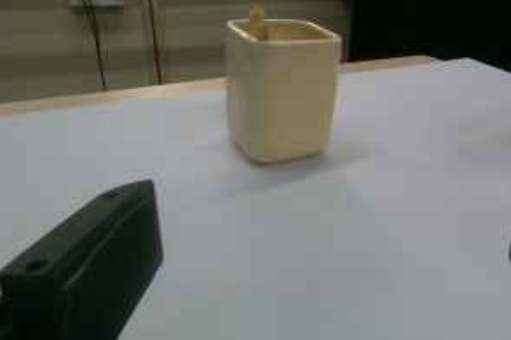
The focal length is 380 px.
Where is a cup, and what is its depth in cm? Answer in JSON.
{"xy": [281, 68], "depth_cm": 29.0}
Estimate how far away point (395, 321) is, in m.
0.212
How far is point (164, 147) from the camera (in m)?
0.354
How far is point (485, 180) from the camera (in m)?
0.349
